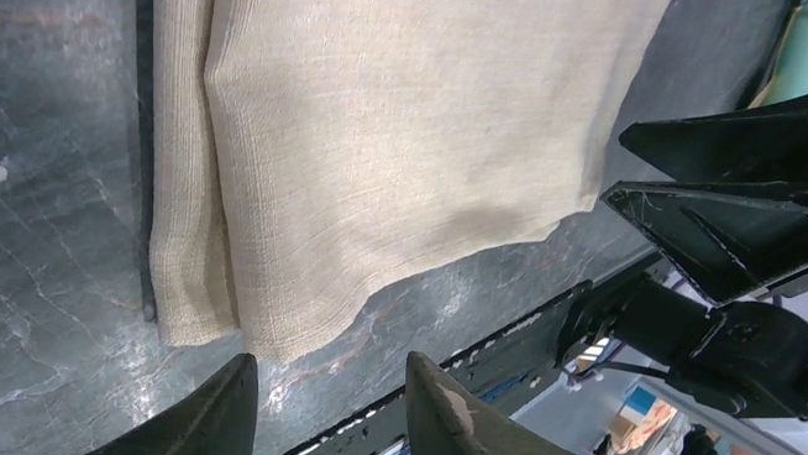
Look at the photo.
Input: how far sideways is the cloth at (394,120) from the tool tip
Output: Best guess: 23 millimeters right.
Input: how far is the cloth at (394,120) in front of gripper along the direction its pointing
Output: 86 millimeters in the pointing direction.
